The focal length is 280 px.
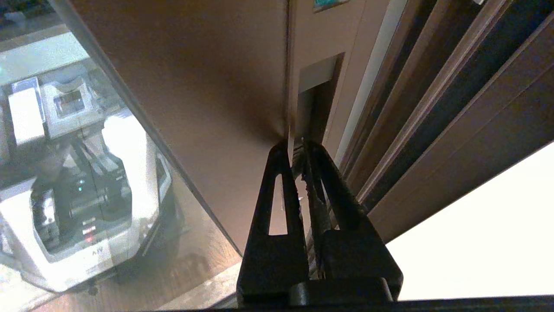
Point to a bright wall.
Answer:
[484, 234]

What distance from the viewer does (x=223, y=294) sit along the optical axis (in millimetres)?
983
